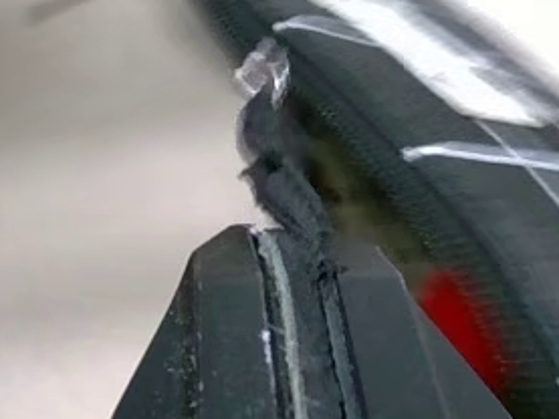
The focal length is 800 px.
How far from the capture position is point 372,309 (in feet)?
0.241

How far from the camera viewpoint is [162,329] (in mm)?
73

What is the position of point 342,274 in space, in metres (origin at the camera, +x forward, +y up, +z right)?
(0.077, -0.006, 0.006)

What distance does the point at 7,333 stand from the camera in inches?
9.33

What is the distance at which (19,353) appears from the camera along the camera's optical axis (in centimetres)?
23.2

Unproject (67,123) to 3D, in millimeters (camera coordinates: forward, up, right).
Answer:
(283, 31, -77)

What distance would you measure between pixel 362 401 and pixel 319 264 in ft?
0.055

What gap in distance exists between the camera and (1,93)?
294 millimetres

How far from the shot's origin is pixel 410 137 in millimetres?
144

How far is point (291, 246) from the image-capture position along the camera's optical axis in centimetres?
8.0

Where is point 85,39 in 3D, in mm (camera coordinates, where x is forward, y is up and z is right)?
(306, 67, -76)

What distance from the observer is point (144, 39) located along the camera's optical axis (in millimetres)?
302

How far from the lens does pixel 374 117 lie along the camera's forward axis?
143 mm
